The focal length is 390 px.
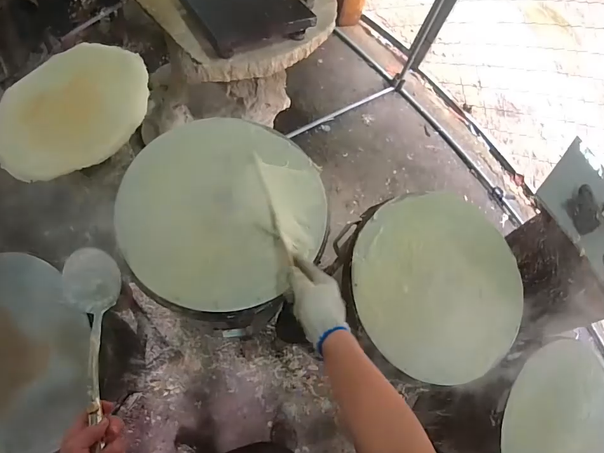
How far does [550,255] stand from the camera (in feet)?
2.79

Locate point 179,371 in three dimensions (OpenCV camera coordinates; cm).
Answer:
(-44.9, 53.2, 131.3)

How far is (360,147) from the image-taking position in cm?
184.6

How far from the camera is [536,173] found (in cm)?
219.2

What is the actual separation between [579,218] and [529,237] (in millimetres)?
223

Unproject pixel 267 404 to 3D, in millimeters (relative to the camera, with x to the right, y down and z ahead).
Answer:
(-122, 645, 1309)

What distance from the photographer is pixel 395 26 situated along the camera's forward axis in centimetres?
259.0

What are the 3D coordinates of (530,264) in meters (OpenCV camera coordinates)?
(0.610, 0.100, 0.911)

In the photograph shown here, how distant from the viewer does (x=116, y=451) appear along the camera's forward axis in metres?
0.35

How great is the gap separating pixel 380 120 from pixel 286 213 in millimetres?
1419

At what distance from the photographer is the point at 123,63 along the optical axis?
2.378ft

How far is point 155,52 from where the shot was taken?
1945mm

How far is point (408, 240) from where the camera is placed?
0.74 m

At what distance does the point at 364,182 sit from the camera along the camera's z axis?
1784 millimetres
